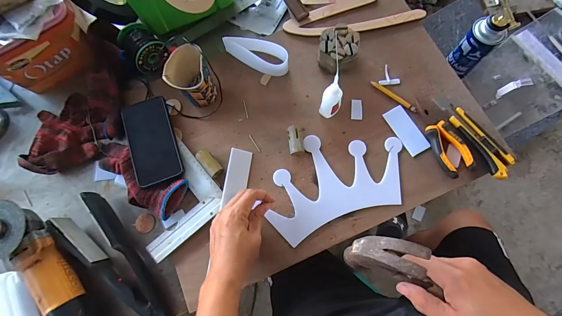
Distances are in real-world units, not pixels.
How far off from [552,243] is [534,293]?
214 millimetres

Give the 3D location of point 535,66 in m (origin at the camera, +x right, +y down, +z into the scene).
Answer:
(0.454, -0.164, 0.513)

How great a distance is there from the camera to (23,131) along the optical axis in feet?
1.93

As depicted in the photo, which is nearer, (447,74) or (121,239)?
(121,239)

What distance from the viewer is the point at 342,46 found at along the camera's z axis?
515mm

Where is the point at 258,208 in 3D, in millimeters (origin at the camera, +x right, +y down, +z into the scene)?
(-34, 79, 449)

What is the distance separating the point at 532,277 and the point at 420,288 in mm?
1185

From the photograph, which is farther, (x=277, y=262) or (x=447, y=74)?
(x=447, y=74)

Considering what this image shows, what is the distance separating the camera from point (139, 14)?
0.55 m

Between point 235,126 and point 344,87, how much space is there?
21.8cm

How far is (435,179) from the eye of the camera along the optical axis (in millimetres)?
492

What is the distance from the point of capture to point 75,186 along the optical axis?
21.42 inches

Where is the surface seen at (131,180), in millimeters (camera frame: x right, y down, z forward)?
(-256, 38, 496)

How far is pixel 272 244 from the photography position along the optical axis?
0.48 meters

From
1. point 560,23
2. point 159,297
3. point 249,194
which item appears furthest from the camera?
point 560,23

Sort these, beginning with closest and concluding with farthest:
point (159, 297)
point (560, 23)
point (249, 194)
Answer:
1. point (249, 194)
2. point (159, 297)
3. point (560, 23)

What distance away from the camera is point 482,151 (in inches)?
18.90

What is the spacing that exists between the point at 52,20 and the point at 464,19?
94.5 centimetres

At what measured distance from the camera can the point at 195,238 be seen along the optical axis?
486 millimetres

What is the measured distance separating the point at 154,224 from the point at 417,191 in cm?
46.1

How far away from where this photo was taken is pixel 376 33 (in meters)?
0.56

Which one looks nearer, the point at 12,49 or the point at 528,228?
the point at 12,49

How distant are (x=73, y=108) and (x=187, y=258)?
384 millimetres
